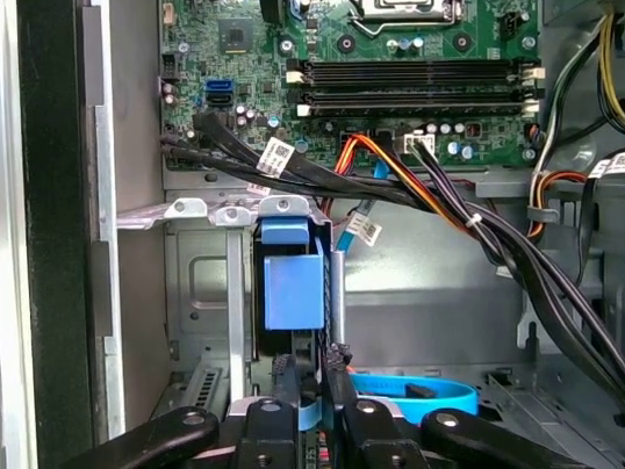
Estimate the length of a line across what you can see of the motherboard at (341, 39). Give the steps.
Actual span ≈ 24.3 cm
Edge pixels: (160, 39), (537, 39)
Span in the image = 537 - 160 = 377 px
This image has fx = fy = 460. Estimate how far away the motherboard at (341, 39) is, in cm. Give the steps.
Distance = focal length × actual span / span in the image = 460 × 24.3 / 377 = 29.6 cm
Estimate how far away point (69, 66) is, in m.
0.142
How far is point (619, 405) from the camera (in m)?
0.195
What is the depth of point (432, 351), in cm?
32.3
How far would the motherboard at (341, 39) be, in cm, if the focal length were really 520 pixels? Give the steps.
Distance = focal length × actual span / span in the image = 520 × 24.3 / 377 = 33.5 cm
